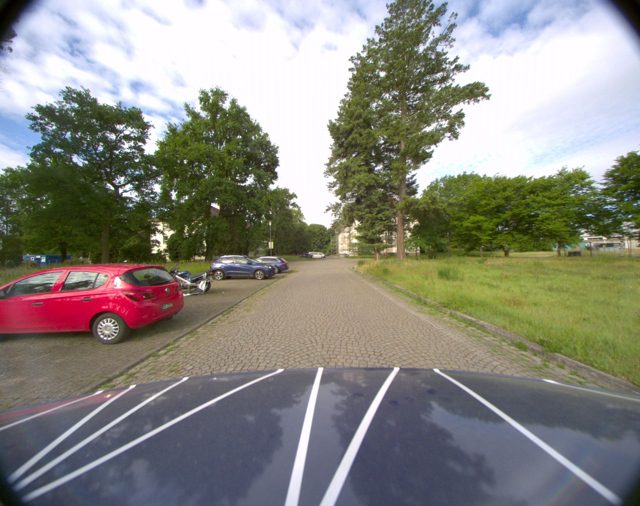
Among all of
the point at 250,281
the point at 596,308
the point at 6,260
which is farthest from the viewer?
the point at 6,260

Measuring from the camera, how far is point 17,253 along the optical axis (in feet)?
103

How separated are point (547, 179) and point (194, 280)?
39.8 metres

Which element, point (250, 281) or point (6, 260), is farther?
point (6, 260)

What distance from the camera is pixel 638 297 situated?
6.61 meters

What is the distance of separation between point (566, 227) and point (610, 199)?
523 cm

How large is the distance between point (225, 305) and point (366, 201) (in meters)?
22.8

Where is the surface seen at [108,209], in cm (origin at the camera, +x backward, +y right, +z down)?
(-2079, -1974, -422)

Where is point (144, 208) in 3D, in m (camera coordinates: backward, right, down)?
(-23.56, -18.50, -4.87)

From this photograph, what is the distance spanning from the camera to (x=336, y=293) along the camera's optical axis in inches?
365

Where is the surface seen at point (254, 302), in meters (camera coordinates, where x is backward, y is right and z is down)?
(-8.43, -2.49, 1.74)

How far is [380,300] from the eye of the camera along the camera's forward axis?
8049mm

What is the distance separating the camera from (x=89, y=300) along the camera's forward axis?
416cm

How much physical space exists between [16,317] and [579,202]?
119ft

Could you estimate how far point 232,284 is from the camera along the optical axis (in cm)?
1356

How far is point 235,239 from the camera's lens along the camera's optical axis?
51765mm

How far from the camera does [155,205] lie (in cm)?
2382

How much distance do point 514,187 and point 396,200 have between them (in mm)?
14205

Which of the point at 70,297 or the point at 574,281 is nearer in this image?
the point at 70,297

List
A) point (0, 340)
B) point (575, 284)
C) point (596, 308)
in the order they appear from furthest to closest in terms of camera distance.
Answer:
1. point (575, 284)
2. point (596, 308)
3. point (0, 340)

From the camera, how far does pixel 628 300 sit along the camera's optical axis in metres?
6.45

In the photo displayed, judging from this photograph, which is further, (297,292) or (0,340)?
(297,292)

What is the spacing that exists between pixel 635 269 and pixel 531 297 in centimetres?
1344
